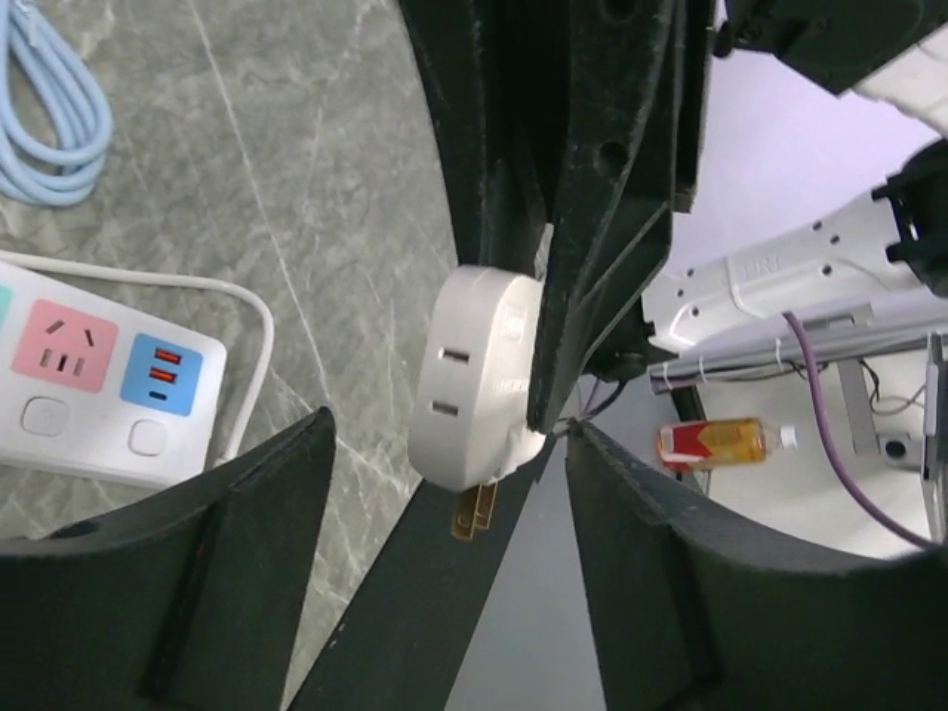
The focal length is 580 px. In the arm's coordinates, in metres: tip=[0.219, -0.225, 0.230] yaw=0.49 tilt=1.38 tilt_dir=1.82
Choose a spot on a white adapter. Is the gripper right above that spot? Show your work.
White adapter: pixel (468, 436)
Going straight down, the gripper lands at: (449, 428)
Error right in the image ≈ -0.007 m (measured parallel to the ground, though from here the point appears right of the landing spot)
Error up in the image ≈ -0.005 m
Image right, in the arm's axes = (cos(yaw), sin(yaw)) = (cos(0.49), sin(0.49)) = (0.882, 0.471)
Image up, in the arm's axes = (-sin(yaw), cos(yaw)) = (-0.471, 0.882)
Move = error right · image right + error up · image up = -0.007 · (0.882, 0.471) + (-0.005) · (-0.471, 0.882) = (-0.004, -0.008) m
Target = tip + move = (0.219, -0.225) + (-0.004, -0.008) = (0.215, -0.233) m
Distance to move = √((-0.004)² + (-0.008)²) = 0.009 m
Lined up (within 0.02 m)? 0.009 < 0.02, so yes
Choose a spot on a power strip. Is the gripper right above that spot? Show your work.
Power strip: pixel (110, 388)
Going straight down, the gripper lands at: (449, 428)
Error right in the image ≈ -0.021 m
Error up in the image ≈ 0.044 m
Image right, in the arm's axes = (cos(yaw), sin(yaw)) = (cos(0.49), sin(0.49)) = (0.882, 0.471)
Image up, in the arm's axes = (-sin(yaw), cos(yaw)) = (-0.471, 0.882)
Move = error right · image right + error up · image up = -0.021 · (0.882, 0.471) + 0.044 · (-0.471, 0.882) = (-0.039, 0.029) m
Target = tip + move = (0.219, -0.225) + (-0.039, 0.029) = (0.180, -0.196) m
Distance to move = √((-0.039)² + 0.029²) = 0.049 m
Lined up (within 0.02 m)? 0.049 ≥ 0.02, so no
